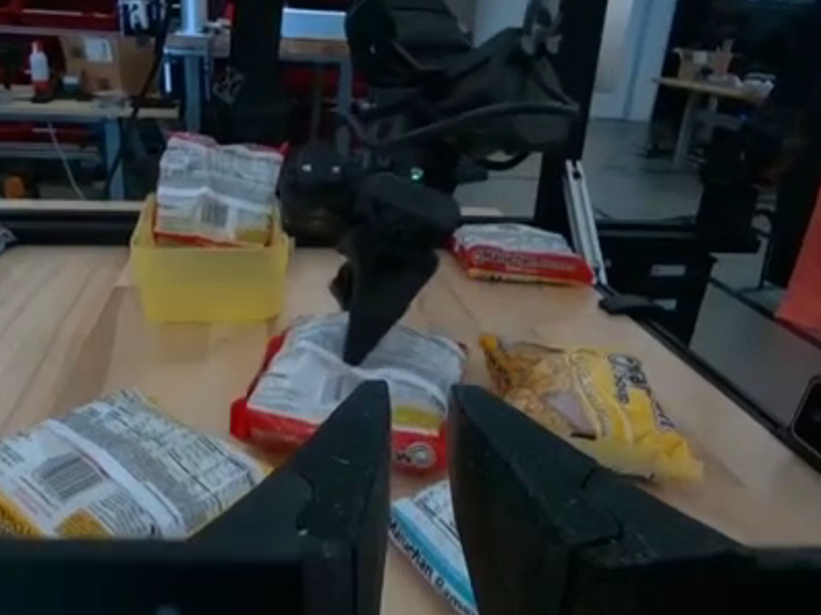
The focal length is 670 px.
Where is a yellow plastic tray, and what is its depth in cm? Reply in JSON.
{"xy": [204, 284], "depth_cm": 55.2}
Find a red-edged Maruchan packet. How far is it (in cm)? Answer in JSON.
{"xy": [502, 251], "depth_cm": 69.1}
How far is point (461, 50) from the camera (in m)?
0.483
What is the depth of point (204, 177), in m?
0.588
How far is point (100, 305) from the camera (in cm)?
57.9
